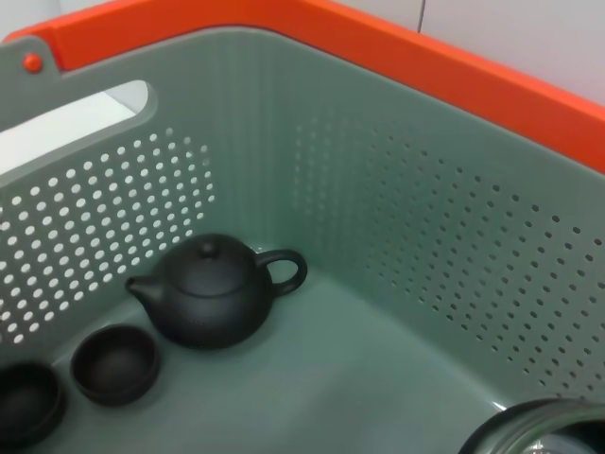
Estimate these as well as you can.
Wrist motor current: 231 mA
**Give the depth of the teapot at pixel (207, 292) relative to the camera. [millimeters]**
338

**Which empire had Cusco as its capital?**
Cusco was the capital of the Inca Empire.

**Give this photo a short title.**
Tea Set in a Basket

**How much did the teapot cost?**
I can't tell the teapot's price from a photo.

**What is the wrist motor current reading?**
The wrist motor current reads 231 mA.

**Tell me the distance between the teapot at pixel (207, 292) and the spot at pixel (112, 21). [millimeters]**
154

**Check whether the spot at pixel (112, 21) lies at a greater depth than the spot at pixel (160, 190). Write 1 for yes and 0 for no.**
0

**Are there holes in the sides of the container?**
Yes, many small ones.

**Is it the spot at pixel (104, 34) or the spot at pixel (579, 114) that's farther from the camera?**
spot at pixel (104, 34)

